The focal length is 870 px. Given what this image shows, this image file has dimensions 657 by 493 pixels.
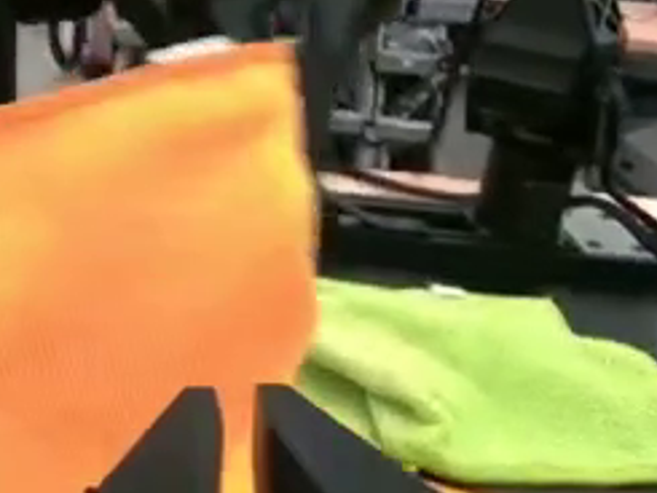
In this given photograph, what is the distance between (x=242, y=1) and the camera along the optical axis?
245mm

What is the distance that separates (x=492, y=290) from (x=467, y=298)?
0.05 meters

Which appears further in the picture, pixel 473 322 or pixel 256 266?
pixel 473 322

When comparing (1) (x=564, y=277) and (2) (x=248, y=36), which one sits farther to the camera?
(1) (x=564, y=277)

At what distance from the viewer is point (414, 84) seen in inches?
83.82

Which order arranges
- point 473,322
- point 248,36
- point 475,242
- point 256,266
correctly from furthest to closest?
1. point 475,242
2. point 473,322
3. point 248,36
4. point 256,266

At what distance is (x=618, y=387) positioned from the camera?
17.47 inches

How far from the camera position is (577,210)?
0.64 metres

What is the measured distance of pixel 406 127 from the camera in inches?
84.43

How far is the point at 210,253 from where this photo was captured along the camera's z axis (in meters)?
0.16

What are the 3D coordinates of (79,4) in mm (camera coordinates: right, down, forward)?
(-78, -76, 265)

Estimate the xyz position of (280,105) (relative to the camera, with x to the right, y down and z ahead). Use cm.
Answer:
(-0.9, -2.6, 16.3)

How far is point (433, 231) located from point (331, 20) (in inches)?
14.01

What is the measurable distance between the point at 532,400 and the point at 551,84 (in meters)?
0.20

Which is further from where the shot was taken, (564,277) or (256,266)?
(564,277)

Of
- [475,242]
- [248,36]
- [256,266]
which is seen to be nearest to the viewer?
[256,266]

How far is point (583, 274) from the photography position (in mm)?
603

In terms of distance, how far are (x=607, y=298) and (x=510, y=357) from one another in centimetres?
16.3

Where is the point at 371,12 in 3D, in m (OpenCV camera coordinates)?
(0.011, -0.067, 0.257)

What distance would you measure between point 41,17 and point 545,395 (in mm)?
291

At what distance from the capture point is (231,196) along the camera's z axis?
16.1 cm

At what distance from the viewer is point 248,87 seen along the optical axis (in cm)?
16.1

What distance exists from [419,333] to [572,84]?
19.1 cm
